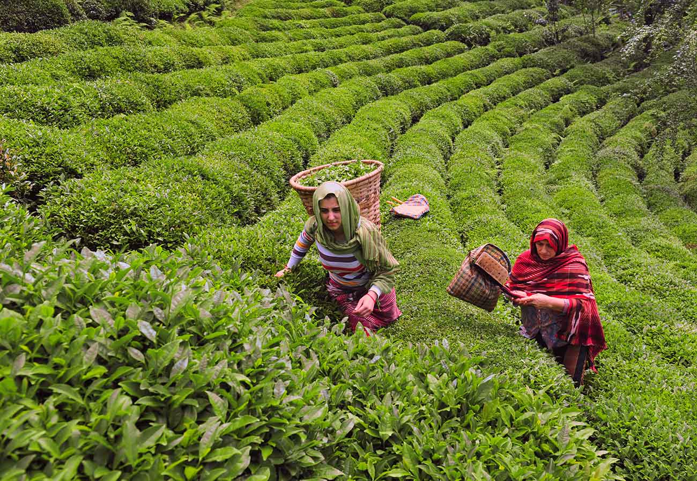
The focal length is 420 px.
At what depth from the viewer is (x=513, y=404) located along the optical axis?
10.3 ft

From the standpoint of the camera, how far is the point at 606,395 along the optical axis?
4.51 metres

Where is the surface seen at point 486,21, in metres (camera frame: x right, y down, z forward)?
(9.19, -14.62, 27.81)

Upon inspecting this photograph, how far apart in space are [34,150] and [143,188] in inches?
63.0

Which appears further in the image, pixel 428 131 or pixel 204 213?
pixel 428 131

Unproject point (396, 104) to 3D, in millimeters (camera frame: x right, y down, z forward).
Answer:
(1681, -4751, 14578)

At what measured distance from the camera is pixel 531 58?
2402cm

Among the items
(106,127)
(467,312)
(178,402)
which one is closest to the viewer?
(178,402)

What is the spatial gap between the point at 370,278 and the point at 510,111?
1545 cm

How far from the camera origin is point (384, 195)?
8711mm

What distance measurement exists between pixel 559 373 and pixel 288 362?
9.54 feet

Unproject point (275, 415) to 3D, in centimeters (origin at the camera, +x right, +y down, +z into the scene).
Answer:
(-37, 90, 213)

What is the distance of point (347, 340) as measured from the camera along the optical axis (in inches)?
131

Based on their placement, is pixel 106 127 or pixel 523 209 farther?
pixel 523 209

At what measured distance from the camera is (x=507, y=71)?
22500 millimetres

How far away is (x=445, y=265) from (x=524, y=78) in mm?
18836

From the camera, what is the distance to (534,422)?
2.92 metres

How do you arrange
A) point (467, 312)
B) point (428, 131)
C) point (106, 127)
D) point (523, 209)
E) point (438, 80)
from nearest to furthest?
point (467, 312), point (106, 127), point (523, 209), point (428, 131), point (438, 80)

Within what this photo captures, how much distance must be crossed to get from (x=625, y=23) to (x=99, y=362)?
140 ft

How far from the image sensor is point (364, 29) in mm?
24844

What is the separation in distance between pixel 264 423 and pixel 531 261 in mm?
3714

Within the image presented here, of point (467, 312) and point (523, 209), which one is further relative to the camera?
point (523, 209)

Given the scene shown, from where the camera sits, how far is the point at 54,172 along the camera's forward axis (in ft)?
18.7
